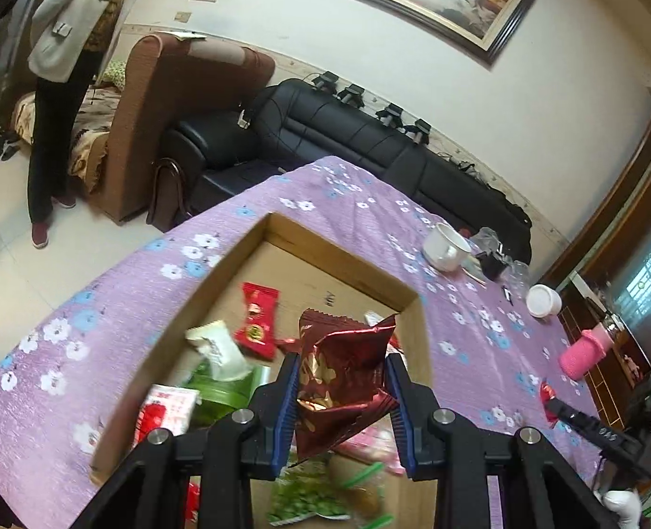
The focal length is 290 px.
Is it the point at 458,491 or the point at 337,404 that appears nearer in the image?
the point at 458,491

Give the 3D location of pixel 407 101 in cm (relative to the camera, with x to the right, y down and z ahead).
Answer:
(46.2, -96.7, 148.2)

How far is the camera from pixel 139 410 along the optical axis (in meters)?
0.125

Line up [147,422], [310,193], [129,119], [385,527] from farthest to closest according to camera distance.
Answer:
[129,119] > [310,193] > [385,527] > [147,422]

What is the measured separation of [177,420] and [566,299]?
1.800 meters

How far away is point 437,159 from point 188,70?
1332 mm

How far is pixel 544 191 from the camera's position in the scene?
147.8 cm

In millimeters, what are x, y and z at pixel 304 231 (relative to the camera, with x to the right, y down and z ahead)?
(-23, -36, 324)

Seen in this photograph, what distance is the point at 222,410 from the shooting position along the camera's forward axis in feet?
0.468

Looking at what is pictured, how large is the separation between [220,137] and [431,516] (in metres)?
1.372

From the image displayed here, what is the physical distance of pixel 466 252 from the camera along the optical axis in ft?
1.593

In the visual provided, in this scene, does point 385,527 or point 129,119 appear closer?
point 385,527

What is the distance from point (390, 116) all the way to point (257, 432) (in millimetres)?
1679

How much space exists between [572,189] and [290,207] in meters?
2.018

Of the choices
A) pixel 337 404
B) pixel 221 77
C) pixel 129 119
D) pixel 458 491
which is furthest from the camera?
pixel 221 77

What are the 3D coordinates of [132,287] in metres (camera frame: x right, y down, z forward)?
(-0.153, 0.015, 0.196)

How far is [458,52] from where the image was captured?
1.257 m

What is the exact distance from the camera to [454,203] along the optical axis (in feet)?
4.820

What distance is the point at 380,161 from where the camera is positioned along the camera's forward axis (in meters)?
1.458

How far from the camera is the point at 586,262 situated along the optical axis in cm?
120.0

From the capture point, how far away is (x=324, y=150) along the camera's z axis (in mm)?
1456

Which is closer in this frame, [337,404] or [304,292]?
[337,404]

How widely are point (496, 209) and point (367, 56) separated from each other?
1.179 meters
